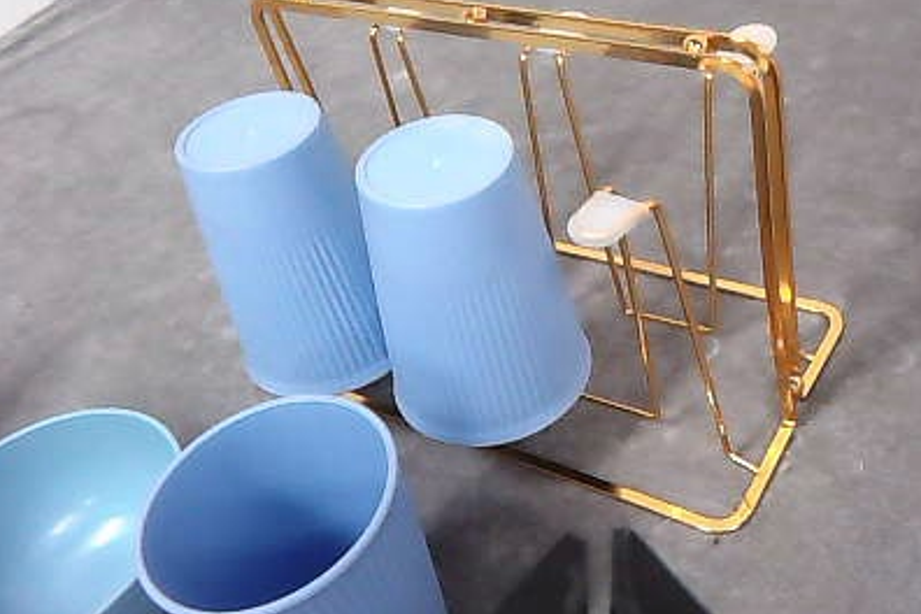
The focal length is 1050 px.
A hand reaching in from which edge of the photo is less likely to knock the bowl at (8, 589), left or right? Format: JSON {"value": "right"}
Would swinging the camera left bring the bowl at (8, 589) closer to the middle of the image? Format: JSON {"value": "yes"}
